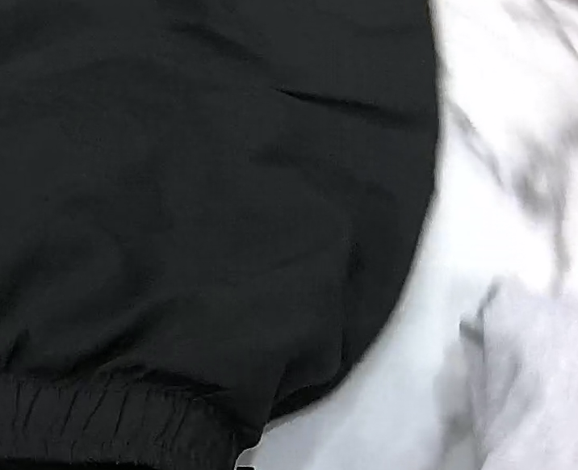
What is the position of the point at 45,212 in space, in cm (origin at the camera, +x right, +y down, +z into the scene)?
(-6.7, -0.8, 15.9)

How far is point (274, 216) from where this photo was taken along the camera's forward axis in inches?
6.79

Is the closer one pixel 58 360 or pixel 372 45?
pixel 58 360

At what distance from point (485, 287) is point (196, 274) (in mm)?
110

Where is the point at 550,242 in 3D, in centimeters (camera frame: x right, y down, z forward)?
(10.7, 0.0, 23.1)

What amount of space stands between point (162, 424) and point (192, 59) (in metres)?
0.137

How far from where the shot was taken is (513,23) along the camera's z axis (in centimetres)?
32.9

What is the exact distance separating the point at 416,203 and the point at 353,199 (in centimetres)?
2.7

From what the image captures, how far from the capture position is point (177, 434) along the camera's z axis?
0.119 metres

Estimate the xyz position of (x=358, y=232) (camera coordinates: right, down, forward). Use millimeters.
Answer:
(21, -1, 182)

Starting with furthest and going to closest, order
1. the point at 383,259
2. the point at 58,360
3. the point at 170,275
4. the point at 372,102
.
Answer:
the point at 372,102
the point at 383,259
the point at 170,275
the point at 58,360

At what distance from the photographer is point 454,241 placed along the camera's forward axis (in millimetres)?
218

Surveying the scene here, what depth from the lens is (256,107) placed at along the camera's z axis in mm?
201

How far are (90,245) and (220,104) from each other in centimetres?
7.0

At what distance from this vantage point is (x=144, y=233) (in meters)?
0.160

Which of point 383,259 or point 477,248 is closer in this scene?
point 383,259

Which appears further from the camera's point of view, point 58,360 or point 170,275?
point 170,275

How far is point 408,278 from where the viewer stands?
0.192 m

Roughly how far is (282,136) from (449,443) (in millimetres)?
110

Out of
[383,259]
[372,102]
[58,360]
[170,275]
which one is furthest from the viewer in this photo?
[372,102]

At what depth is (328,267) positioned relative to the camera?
0.164 meters

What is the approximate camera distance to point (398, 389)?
0.181 metres

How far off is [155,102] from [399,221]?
88 mm
